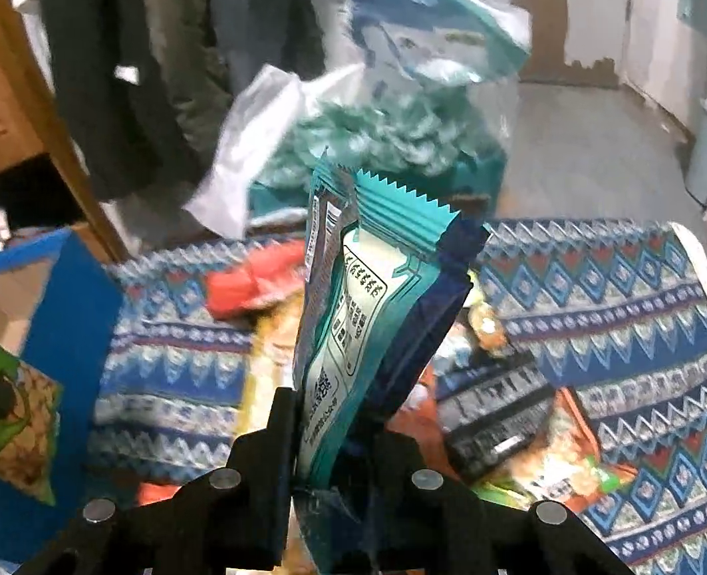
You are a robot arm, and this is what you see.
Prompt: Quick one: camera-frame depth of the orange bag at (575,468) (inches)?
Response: Around 7.6 inches.

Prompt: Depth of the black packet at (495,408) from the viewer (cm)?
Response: Roughly 26.8 centimetres from the viewpoint.

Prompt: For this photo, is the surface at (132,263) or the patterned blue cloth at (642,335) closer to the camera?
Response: the patterned blue cloth at (642,335)

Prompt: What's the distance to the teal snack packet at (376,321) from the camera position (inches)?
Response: It's about 2.9 inches away.

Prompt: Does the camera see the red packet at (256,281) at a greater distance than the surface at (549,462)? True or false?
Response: true

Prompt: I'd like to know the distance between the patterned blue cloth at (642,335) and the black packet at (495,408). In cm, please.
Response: Approximately 17.0 centimetres.

